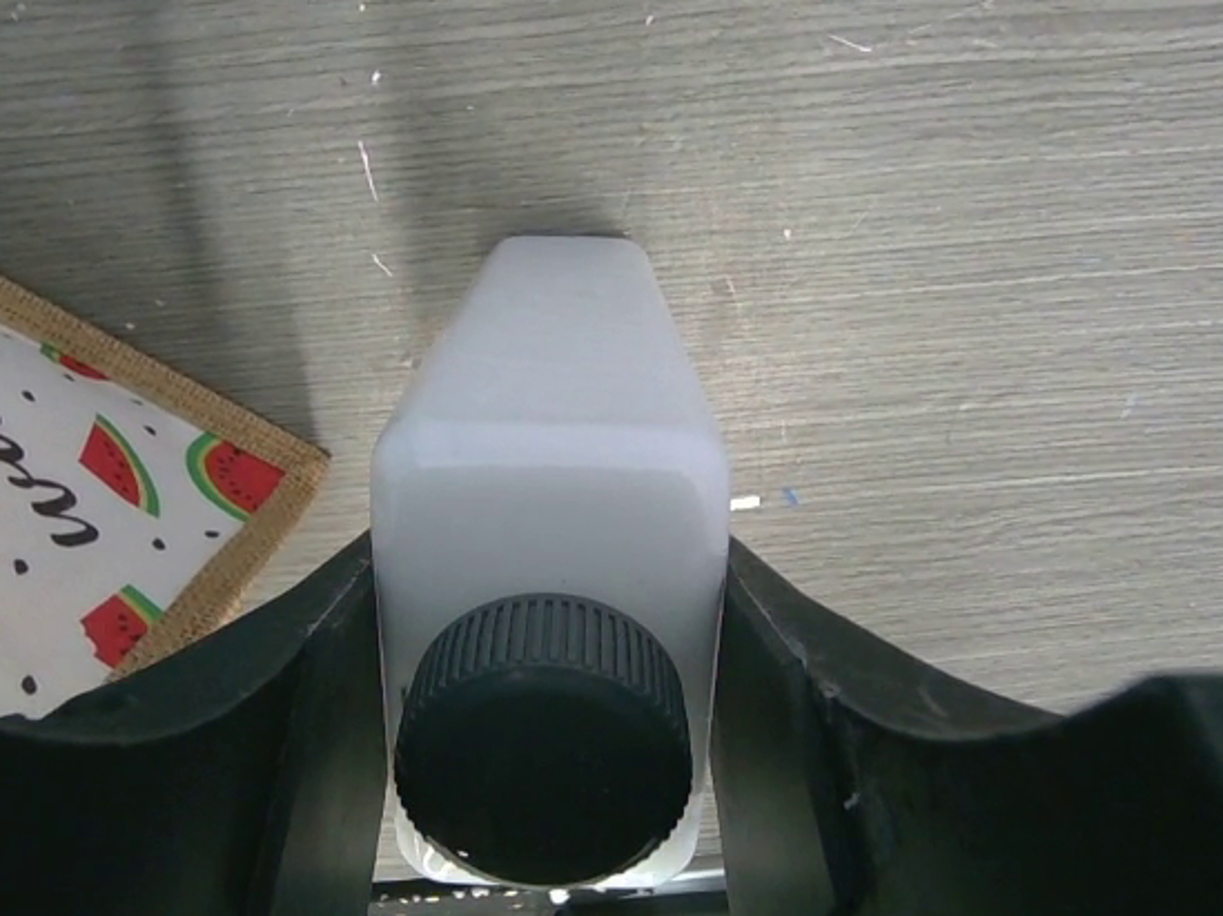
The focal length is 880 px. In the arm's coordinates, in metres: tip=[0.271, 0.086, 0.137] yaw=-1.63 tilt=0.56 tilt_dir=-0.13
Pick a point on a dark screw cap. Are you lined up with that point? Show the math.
Dark screw cap: pixel (544, 758)
Where the gripper would land: (550, 542)
Offset right in the image ≈ -0.002 m
Offset up in the image ≈ -0.002 m
Image right, in the arm's axes = (cos(yaw), sin(yaw)) = (cos(-1.63), sin(-1.63)) = (-0.059, -0.998)
Image up, in the arm's axes = (-sin(yaw), cos(yaw)) = (0.998, -0.059)
Move = offset right · image right + offset up · image up = -0.002 · (-0.059, -0.998) + (-0.002) · (0.998, -0.059) = (-0.002, 0.002) m
New position = tip + move = (0.271, 0.086) + (-0.002, 0.002) = (0.269, 0.088) m
Distance to move = √((-0.002)² + 0.002²) = 0.003 m
Lined up (within 0.02 m)? 0.003 < 0.02, so yes
